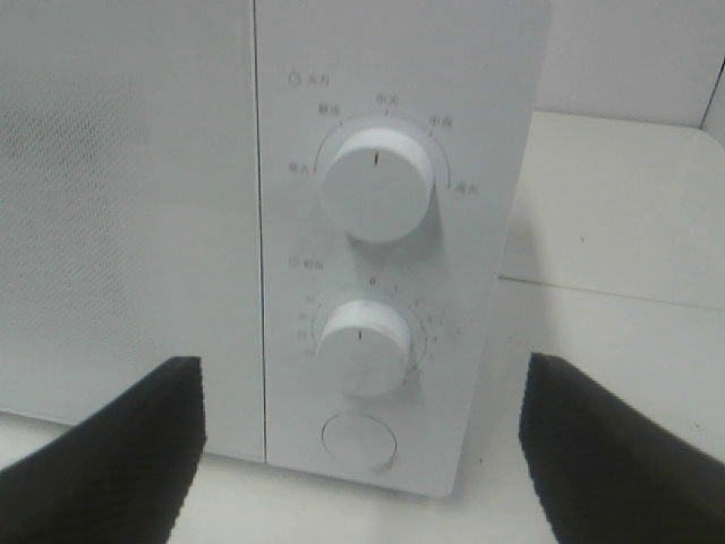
Question: Width of the round button located at <359, 440> please. I need it in mm.
Answer: 37 mm

